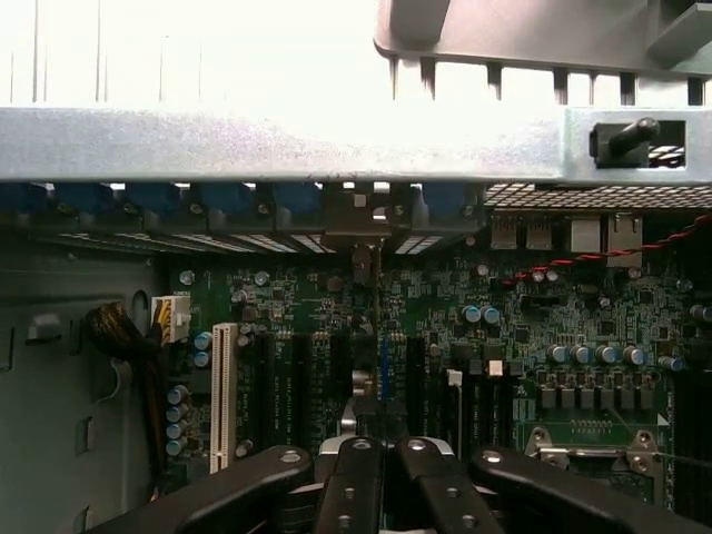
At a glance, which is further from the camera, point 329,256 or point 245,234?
point 329,256

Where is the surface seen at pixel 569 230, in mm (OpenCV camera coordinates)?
(104, -20, 212)

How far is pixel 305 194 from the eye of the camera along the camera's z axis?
4.77 inches

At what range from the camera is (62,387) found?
0.168m

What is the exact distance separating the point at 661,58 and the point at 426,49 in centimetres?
13.7

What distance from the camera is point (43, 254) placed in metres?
0.157

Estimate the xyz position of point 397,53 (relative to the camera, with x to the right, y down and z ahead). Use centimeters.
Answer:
(2.6, -13.1, 26.1)

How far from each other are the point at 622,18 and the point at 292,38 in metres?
0.196

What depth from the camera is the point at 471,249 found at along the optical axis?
235mm

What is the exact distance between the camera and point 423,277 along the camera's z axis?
0.783 feet

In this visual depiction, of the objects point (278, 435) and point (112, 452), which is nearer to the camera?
point (112, 452)

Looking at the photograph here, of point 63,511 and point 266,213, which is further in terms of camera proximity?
point 63,511

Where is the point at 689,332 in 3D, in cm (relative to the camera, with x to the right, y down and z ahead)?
(18.0, 3.2, 23.3)

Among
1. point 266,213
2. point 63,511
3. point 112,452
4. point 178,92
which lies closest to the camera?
point 266,213

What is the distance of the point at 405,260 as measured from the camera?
239mm

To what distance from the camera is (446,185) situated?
0.378 feet

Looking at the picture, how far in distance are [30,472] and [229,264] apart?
12.5cm

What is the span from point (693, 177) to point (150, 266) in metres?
0.231

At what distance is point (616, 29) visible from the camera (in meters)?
0.256

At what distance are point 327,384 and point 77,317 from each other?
0.123 m

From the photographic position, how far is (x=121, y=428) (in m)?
0.209

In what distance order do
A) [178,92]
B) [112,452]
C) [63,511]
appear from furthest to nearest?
1. [178,92]
2. [112,452]
3. [63,511]

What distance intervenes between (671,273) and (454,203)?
0.183 metres
